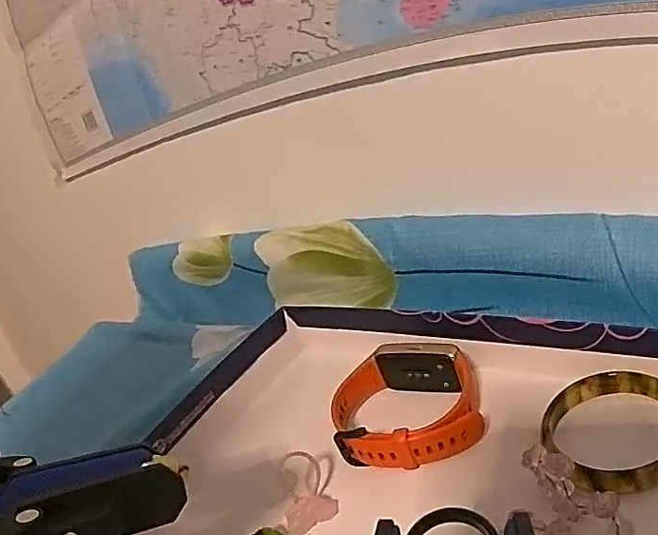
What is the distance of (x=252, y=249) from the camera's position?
45.5 cm

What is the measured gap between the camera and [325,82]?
0.36 metres

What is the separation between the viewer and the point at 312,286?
16.62 inches

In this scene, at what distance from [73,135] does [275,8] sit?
0.33m

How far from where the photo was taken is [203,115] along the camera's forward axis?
447 millimetres

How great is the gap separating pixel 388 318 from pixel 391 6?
176mm

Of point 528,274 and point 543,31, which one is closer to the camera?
point 543,31

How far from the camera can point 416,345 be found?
0.27 m

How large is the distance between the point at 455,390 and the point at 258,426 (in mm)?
105

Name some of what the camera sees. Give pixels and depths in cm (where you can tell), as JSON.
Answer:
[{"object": "small pink charm", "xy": [308, 487], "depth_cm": 24.0}, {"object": "clear bead bracelet", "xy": [579, 516]}, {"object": "orange watch", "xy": [413, 416]}, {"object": "mottled bangle", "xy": [617, 435]}]

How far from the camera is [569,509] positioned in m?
0.17

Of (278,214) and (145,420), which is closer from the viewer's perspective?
(145,420)

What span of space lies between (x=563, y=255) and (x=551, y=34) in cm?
11.8

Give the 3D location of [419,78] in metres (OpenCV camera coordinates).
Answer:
(0.047, -0.110, 0.323)

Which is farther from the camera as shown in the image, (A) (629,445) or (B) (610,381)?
(B) (610,381)

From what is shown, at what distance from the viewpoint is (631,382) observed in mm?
215

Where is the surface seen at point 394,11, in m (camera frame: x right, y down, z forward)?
(0.030, -0.147, 0.310)

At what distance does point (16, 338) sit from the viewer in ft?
3.79
